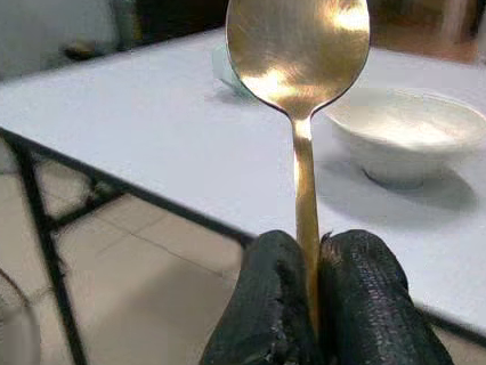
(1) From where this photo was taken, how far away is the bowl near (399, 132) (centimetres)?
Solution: 45.1 centimetres.
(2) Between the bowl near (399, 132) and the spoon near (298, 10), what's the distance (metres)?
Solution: 0.345 metres.
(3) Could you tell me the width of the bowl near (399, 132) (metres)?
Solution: 0.118 metres.
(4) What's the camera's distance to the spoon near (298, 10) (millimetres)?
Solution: 126 millimetres.
